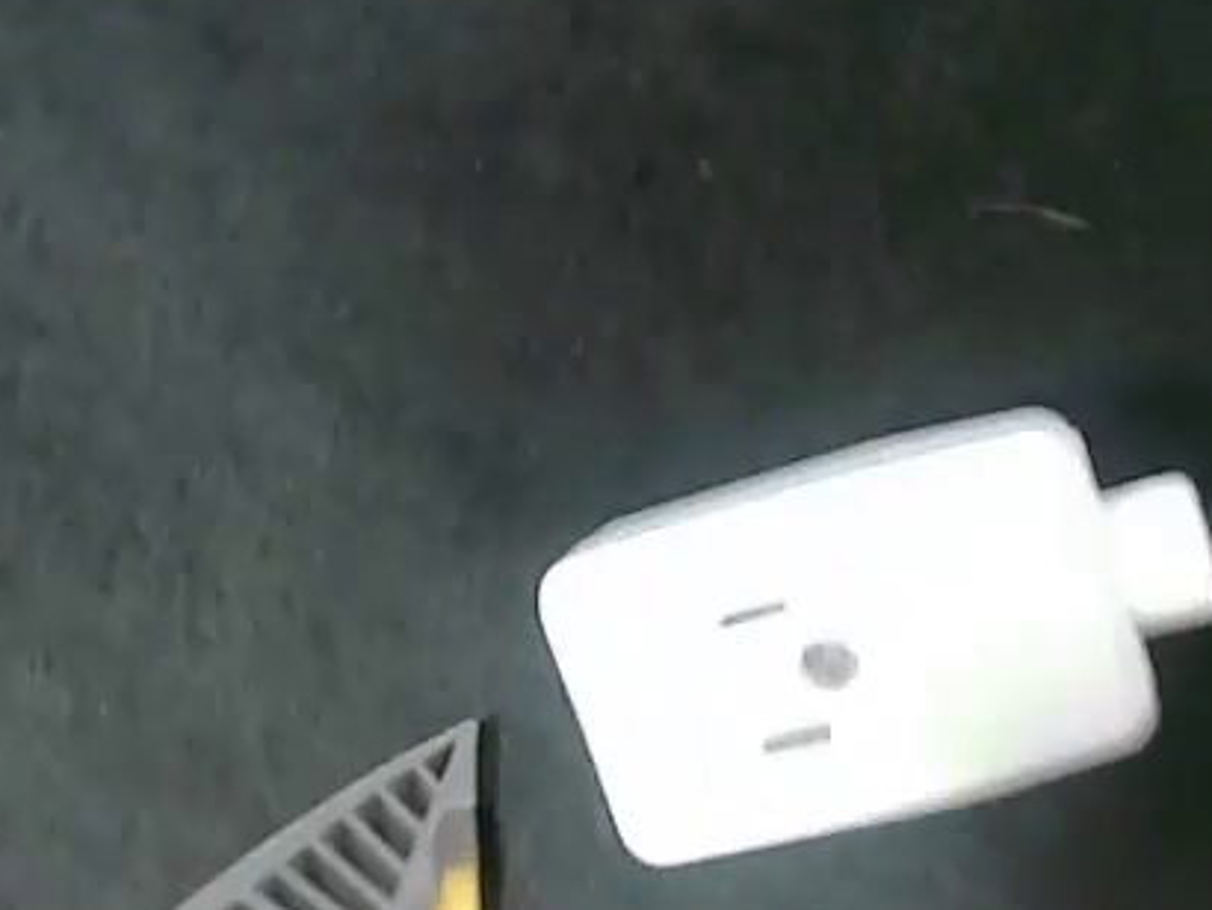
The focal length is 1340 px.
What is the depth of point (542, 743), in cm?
15.2
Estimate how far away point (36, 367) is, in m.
0.162
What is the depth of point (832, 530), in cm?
11.7
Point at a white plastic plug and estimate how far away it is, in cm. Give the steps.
Position in the image: (900, 624)
Edge pixels: (582, 724), (1208, 536)
Span in pixels = √((1208 − 582)² + (724 − 536)²) = 654 px
Physical span ≈ 5.6 cm
Distance from the camera = focal length × physical span ÷ span in pixels = 1340 × 5.6 ÷ 654 = 11.5 cm
